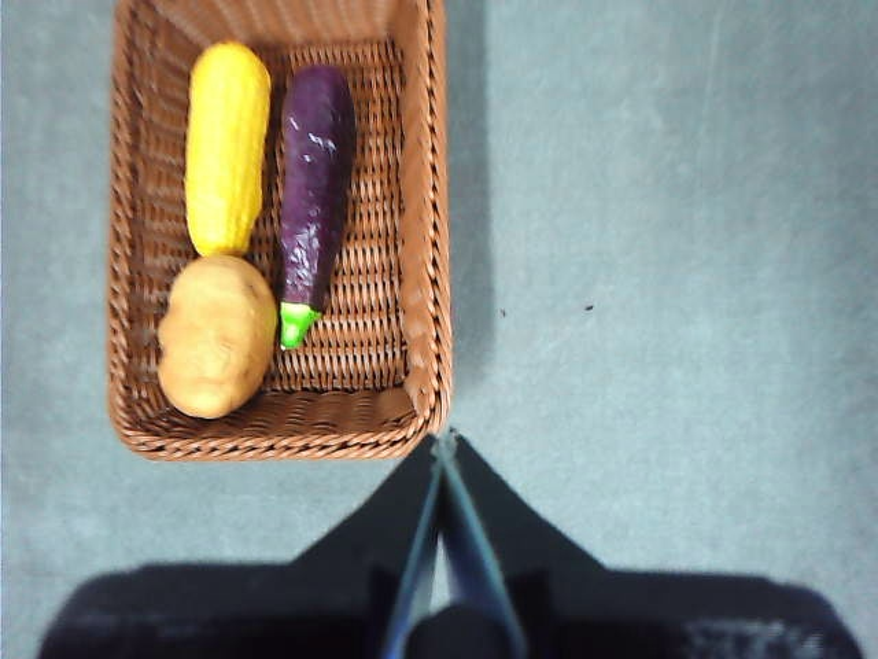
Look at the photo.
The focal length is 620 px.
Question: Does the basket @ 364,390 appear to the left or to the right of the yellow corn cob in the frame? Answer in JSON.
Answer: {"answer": "right"}

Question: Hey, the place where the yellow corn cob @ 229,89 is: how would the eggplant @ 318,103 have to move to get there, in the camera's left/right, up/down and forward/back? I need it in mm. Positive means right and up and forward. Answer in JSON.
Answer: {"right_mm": -52, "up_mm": 9, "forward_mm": 5}

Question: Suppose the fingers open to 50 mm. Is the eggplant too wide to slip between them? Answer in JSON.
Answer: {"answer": false}

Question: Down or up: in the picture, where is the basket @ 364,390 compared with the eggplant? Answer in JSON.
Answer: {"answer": "down"}

